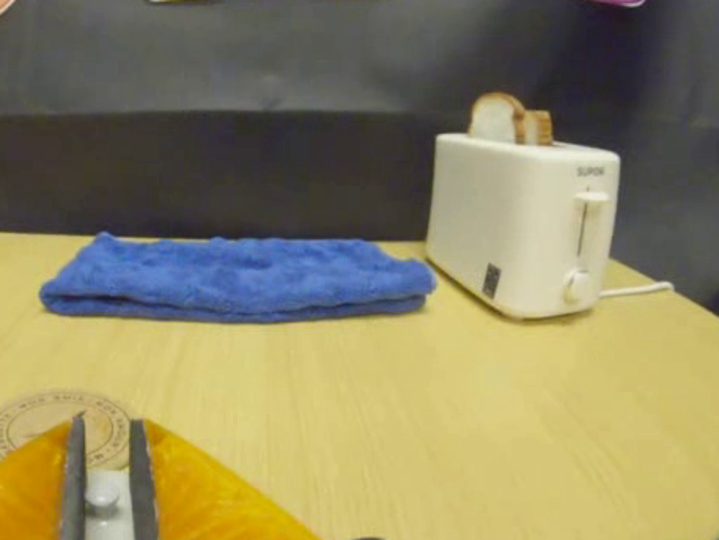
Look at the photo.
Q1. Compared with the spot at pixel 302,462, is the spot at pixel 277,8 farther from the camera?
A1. Yes

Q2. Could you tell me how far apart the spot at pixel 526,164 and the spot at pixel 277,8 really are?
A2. 388mm

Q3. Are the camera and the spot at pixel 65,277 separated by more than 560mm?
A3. No

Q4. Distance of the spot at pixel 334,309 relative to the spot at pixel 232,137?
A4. 299mm

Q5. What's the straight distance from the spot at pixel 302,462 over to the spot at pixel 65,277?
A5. 324mm

